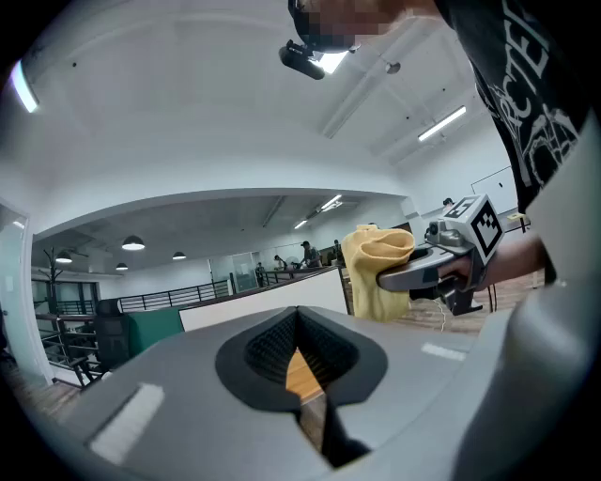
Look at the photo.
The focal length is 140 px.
which is deeper the spot at (195, 192) or the spot at (273, 190)
the spot at (273, 190)
Report the depth value at the spot at (313, 285). Measure in m.
around 1.56 m
How far away from the viewer does the spot at (269, 297) sit? Measure in m.
around 1.32 m
Tell me the distance from the camera to the spot at (258, 308). Measure in m.
around 1.24 m
Camera-to-spot at (213, 162) range? Measure in m.
around 1.34 m
Is the spot at (234, 146) at less than 3.1 m from the camera?
yes
